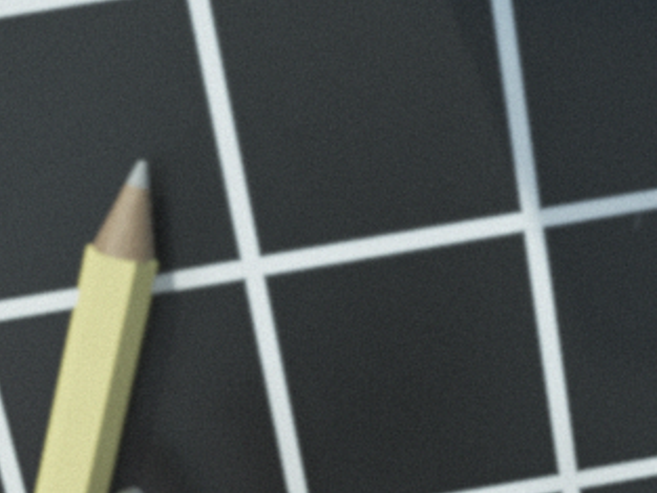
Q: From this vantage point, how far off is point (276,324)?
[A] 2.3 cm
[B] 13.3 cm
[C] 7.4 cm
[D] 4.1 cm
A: B
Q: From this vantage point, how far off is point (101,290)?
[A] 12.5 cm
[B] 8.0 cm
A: A
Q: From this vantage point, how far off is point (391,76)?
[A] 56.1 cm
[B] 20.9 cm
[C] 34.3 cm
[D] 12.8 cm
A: D
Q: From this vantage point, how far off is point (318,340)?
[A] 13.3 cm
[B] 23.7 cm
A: A
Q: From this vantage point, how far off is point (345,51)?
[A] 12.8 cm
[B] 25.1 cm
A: A
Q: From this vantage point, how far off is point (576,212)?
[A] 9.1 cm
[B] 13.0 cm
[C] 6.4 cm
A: B
